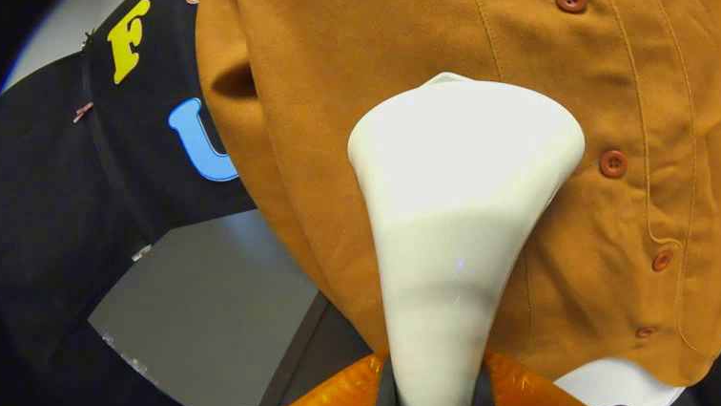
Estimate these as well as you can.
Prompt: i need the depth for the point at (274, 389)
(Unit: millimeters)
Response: 149 mm from the camera.

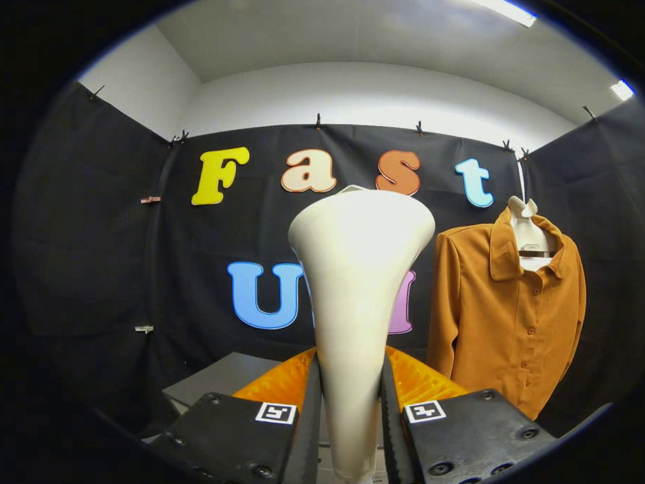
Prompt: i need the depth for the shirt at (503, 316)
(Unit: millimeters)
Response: 329 mm from the camera.

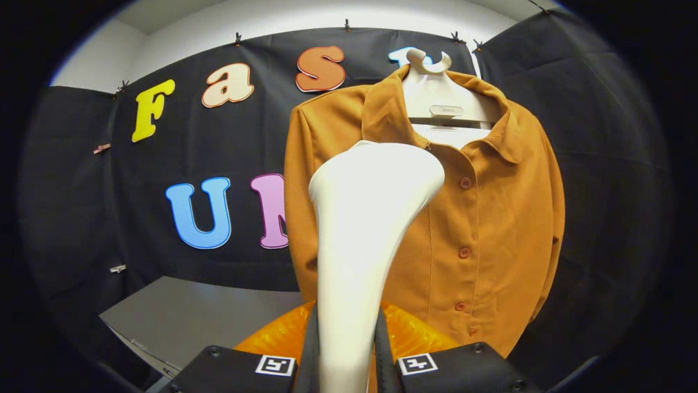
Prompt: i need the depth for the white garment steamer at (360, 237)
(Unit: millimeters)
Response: 114 mm from the camera.

